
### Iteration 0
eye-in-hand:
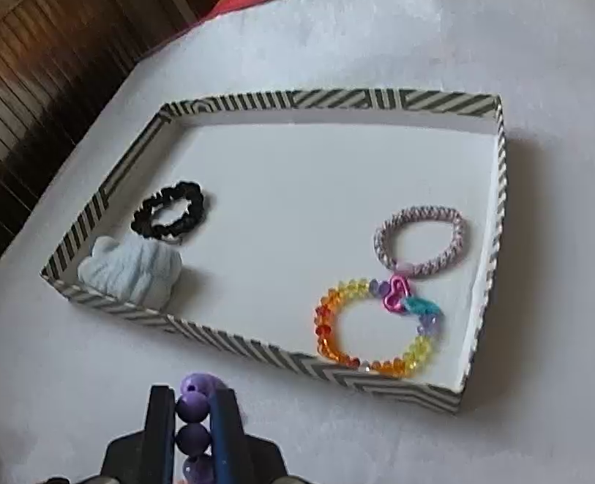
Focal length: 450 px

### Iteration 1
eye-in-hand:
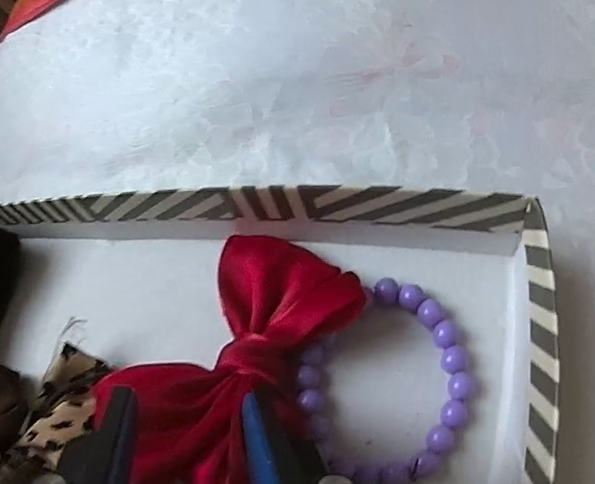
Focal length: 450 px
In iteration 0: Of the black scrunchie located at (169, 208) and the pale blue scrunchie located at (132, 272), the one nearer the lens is the pale blue scrunchie.
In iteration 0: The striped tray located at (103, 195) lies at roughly 38 cm from the camera.
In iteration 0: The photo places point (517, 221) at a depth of 28 cm.
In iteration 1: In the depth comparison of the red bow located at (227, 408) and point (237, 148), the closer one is the red bow located at (227, 408).
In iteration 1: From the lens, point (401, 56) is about 19 cm away.
